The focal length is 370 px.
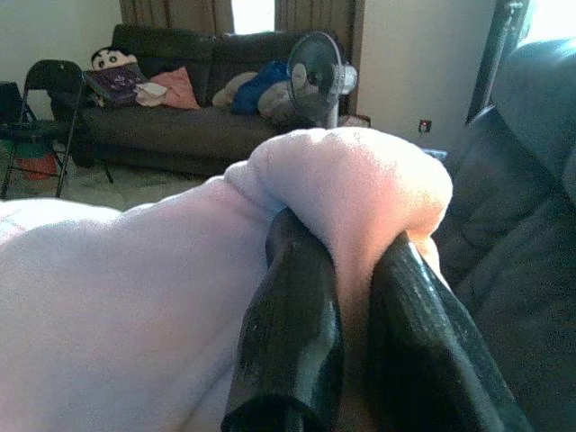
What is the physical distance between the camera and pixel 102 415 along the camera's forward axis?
0.08 meters

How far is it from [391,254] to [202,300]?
0.05m

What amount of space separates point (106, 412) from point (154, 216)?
0.170 feet

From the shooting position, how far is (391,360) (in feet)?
0.19

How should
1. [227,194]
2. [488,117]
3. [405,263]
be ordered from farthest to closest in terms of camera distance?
[488,117] > [227,194] > [405,263]

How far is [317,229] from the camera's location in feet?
0.23

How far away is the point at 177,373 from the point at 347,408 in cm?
3.9

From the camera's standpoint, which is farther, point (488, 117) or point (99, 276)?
point (488, 117)

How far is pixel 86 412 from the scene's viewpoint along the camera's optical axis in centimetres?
7.9

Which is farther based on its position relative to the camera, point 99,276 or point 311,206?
point 99,276

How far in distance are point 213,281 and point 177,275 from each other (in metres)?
0.01

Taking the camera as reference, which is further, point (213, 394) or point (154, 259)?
point (154, 259)

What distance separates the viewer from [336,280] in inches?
2.55

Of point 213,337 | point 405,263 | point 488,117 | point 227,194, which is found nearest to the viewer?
point 405,263

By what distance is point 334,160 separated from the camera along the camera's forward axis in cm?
7.6

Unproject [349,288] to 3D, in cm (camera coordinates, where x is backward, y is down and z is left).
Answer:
(-6.6, 1.4, -1.1)

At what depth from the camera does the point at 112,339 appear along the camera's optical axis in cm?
8.9

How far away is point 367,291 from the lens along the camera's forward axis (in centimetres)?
6.6

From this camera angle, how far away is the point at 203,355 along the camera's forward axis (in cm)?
8.3

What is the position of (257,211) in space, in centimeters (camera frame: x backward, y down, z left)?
(-10.5, 0.0, 0.9)

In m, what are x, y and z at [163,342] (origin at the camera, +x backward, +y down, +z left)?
(-0.087, 0.031, 0.030)

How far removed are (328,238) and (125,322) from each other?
0.06 metres

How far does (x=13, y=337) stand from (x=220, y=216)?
0.06 metres
